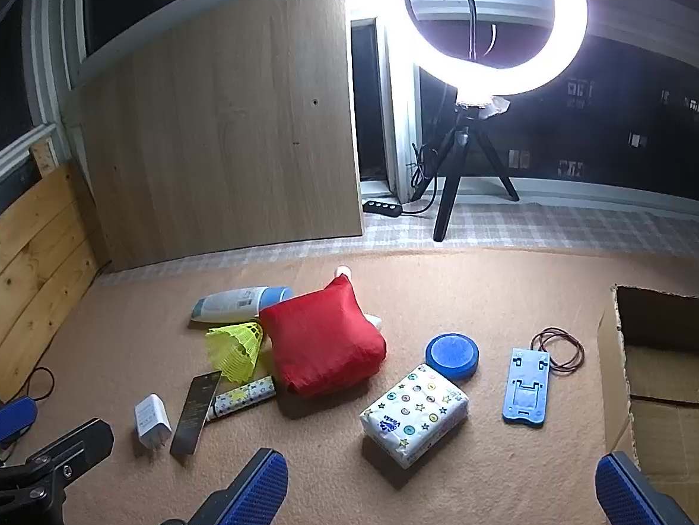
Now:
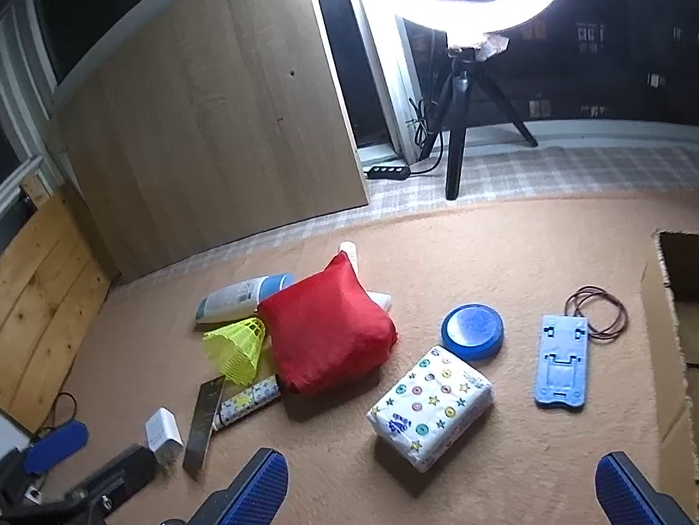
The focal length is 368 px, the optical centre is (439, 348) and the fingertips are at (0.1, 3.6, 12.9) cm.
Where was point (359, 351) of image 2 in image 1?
[357, 362]
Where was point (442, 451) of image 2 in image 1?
[424, 450]
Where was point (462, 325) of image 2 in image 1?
[444, 350]
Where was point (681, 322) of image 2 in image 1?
[630, 362]
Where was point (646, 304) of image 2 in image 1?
[601, 346]
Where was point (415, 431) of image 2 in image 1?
[403, 431]
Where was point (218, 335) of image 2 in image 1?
[224, 333]
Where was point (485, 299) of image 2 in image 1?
[464, 331]
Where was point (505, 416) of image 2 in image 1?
[476, 427]
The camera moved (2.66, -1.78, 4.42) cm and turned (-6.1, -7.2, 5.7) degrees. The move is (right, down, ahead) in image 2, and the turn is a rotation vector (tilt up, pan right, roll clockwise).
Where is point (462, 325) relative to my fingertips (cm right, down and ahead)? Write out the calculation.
In image 1: (444, 350)
Lens distortion: small
Without the rotation = (444, 350) rotated by (6.1, 7.2, -5.7) degrees = (489, 308)
Shift in x = 489 - 462 = 27 px
Pixels from centre = 489 - 439 = 50 px
Depth = (focal length × move right - pixels from centre × move ahead) / shift = (368 × 2.66 - 50 × 4.42) / 27 = (978.88 - 221) / 27 = 757.88 / 27 = 28.1 cm
Right of the camera = (x - centre x) × depth / focal length = (462 - 439) × 28.1 / 368 = 1.8 cm
Down from the camera = (y - centre y) × depth / focal length = (325 - 348) × 28.1 / 368 = -1.8 cm
From the fingertips = (right, down, depth) - fingertips = (1.8, -1.8, 28.1) - (0.1, 3.6, 12.9) = (1.7, -5.4, 15.2) cm
Between the fingers? no
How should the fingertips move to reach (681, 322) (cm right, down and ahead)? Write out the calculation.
In image 1: (630, 362)
Lens distortion: too large to triangulate
Depth by eye ≈ 24.8 cm
Right of the camera ≈ 19.3 cm
Down from the camera ≈ -2.1 cm
From the fingertips = (right, down, depth) - fingertips = (19.3, -2.1, 24.8) - (0.1, 3.6, 12.9) = (19.2, -5.7, 11.9) cm
Between the fingers? no
